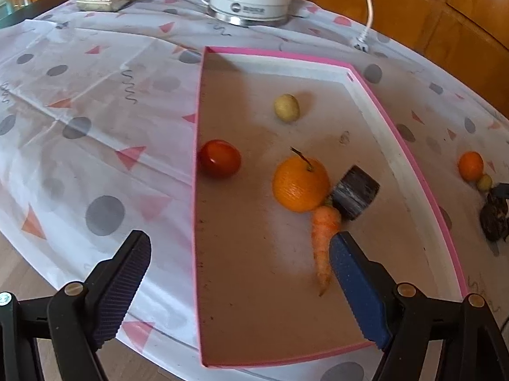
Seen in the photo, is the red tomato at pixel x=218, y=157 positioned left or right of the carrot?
left
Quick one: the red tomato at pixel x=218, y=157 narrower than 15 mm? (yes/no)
no
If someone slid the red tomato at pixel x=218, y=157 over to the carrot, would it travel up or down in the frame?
down
